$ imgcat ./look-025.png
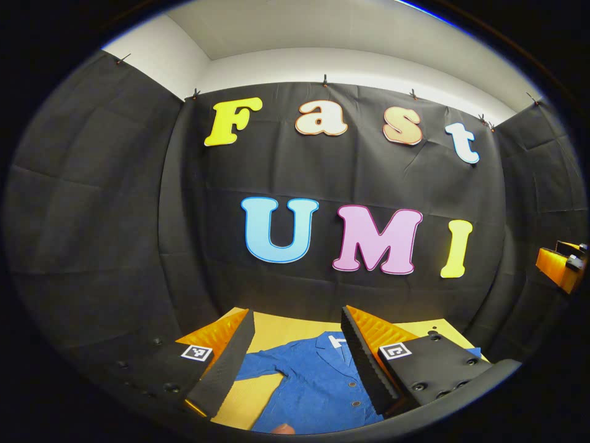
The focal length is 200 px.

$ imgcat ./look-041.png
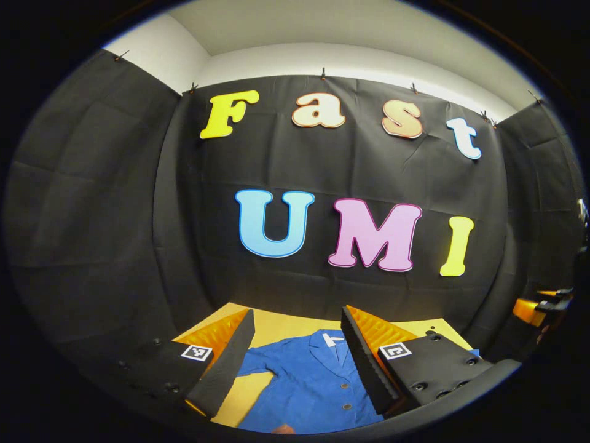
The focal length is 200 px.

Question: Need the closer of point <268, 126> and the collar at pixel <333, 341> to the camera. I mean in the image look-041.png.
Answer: collar at pixel <333, 341>

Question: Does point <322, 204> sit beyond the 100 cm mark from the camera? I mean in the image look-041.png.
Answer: No.

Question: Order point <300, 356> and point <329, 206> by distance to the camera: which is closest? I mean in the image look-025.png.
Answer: point <300, 356>

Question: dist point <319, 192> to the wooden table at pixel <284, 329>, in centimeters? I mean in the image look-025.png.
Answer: 70.0

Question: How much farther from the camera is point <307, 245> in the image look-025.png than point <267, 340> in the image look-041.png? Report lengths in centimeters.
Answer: 20.5

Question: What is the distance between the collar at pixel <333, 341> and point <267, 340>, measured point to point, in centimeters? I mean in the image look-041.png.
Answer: 25.8

